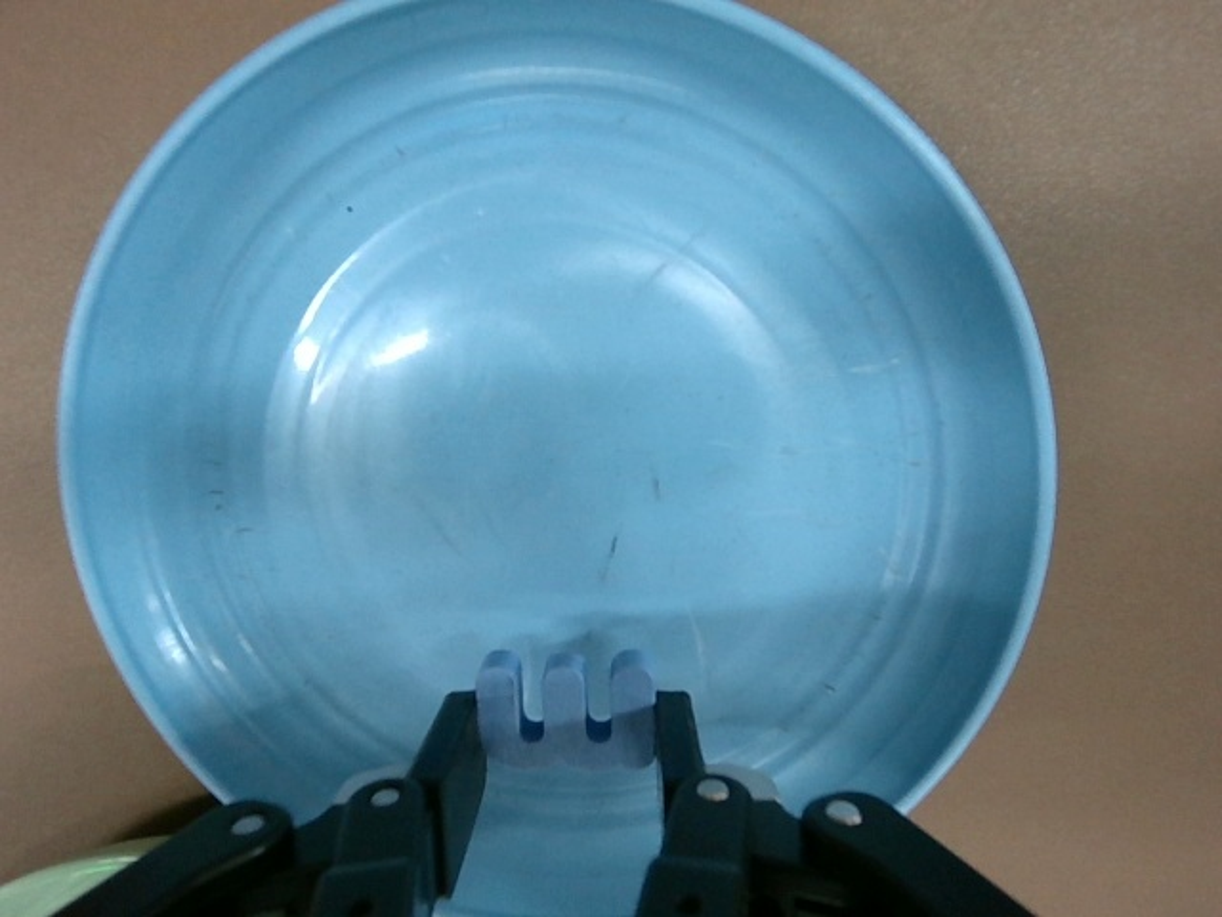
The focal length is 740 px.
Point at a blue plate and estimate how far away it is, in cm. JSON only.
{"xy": [537, 329], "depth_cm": 16.1}
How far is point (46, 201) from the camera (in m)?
0.168
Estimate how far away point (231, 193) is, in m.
0.147
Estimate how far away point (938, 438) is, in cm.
15.3
